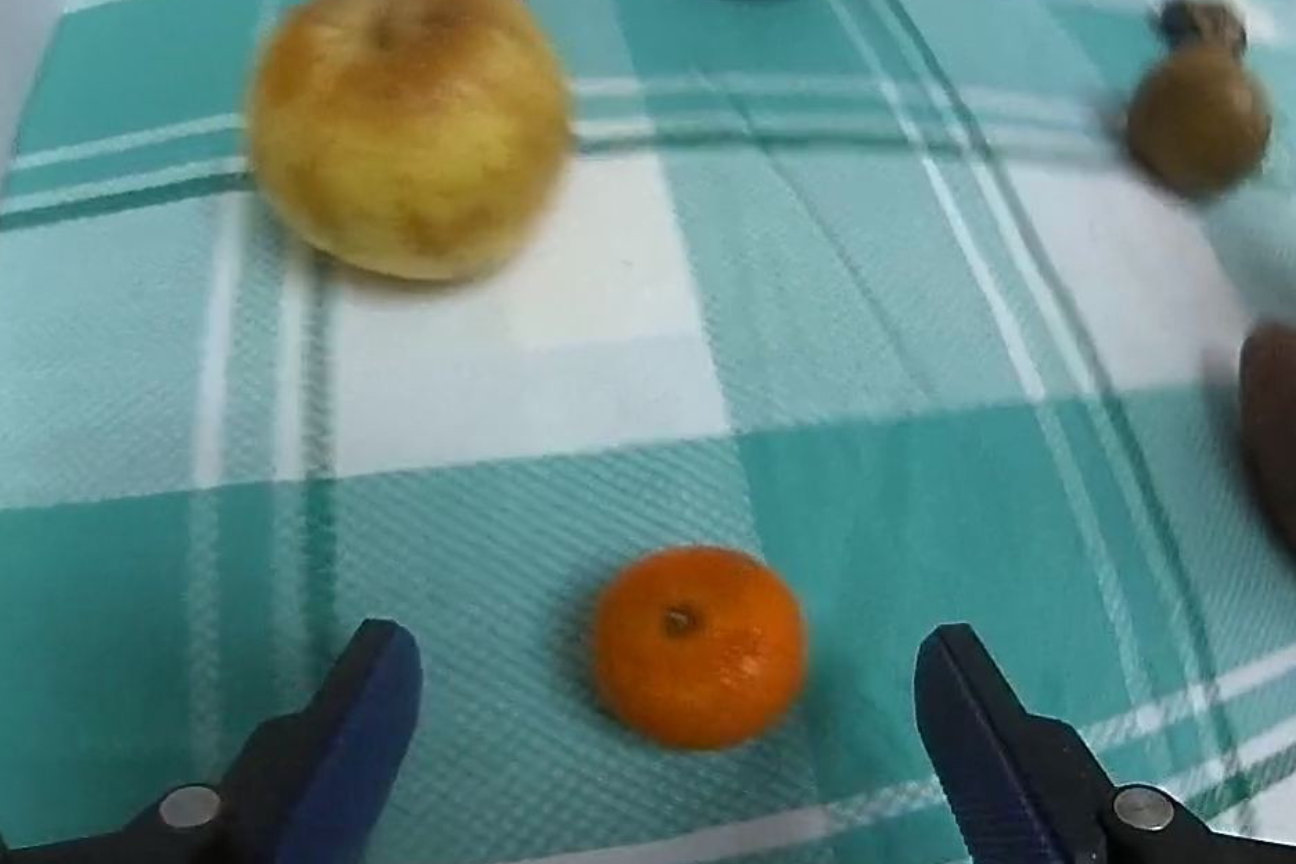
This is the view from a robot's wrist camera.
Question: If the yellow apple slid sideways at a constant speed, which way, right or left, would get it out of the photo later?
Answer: Right

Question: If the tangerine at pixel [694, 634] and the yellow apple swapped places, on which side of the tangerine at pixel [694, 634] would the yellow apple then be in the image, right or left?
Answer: Right

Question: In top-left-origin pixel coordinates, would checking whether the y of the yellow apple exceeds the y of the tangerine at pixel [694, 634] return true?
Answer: No

